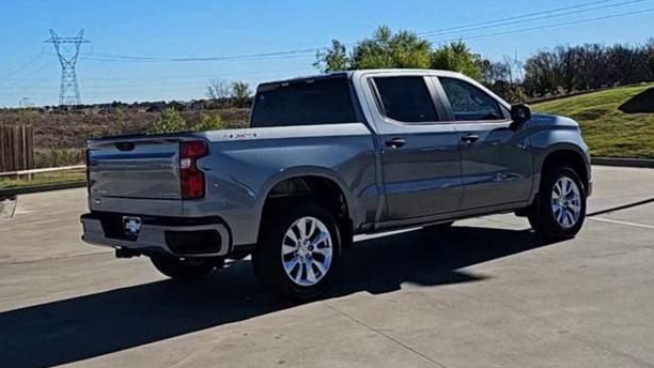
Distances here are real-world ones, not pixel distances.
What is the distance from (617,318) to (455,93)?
3.23m

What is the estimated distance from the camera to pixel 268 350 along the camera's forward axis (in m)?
4.98

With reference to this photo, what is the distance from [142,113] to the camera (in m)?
42.7

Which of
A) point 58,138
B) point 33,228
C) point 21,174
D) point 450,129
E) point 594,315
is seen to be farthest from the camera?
point 58,138

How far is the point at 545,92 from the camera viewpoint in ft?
155

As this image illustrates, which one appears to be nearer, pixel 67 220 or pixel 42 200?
pixel 67 220

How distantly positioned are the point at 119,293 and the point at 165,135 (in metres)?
1.98

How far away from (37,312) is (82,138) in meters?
31.8

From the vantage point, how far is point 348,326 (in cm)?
546

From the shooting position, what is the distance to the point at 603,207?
1120 centimetres

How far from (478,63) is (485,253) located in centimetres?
3893

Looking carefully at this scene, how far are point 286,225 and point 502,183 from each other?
9.33ft

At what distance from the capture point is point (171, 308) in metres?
6.33

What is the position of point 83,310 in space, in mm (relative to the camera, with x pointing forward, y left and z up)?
(6432, 2089, -1088)

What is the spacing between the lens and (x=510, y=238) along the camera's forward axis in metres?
9.00

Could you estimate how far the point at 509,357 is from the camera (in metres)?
4.61

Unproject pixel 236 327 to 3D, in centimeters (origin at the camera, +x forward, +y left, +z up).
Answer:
(557, 67, -107)

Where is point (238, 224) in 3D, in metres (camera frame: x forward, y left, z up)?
(5.83, 0.69, -0.31)

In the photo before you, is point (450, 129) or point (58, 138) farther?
point (58, 138)

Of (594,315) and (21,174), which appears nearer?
(594,315)

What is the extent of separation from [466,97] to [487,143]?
0.57 m

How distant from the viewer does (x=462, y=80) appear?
7.97m

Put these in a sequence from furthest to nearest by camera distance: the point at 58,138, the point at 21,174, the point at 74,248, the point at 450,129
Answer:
the point at 58,138
the point at 21,174
the point at 74,248
the point at 450,129
